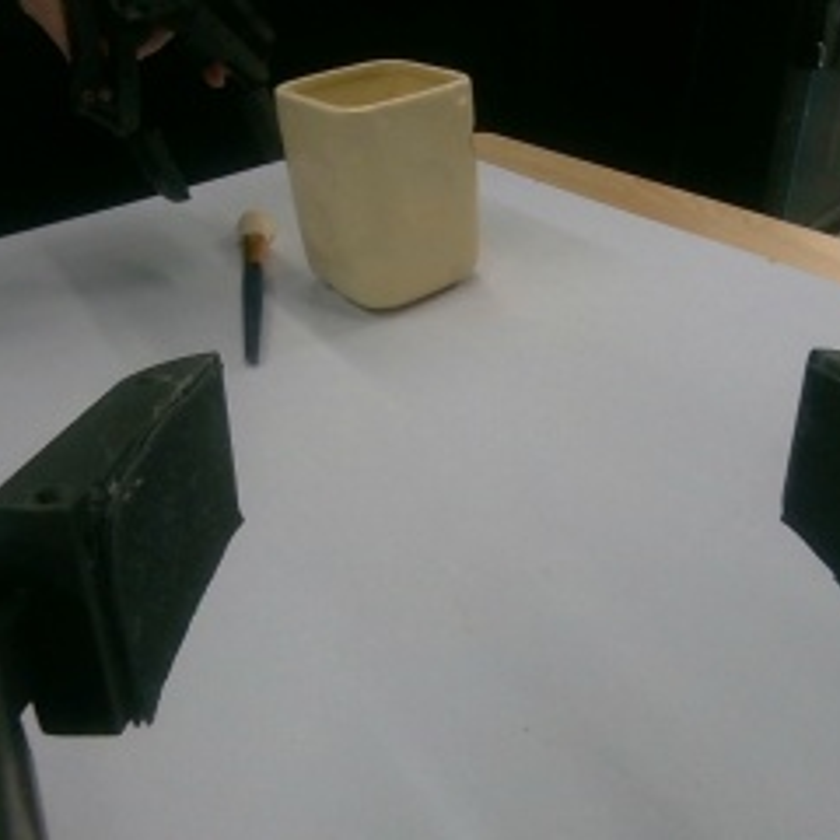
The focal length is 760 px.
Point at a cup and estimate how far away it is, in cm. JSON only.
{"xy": [379, 113], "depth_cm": 35.3}
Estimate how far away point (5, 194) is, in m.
0.60
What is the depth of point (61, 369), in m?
0.40
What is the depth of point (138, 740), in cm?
22.3
